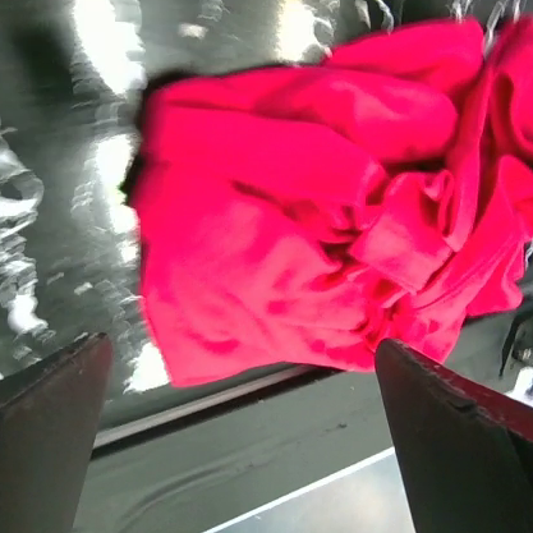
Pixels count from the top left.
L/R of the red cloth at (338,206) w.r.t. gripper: Right.
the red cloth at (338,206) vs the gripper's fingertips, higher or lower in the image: Higher.
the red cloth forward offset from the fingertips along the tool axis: 4 inches.
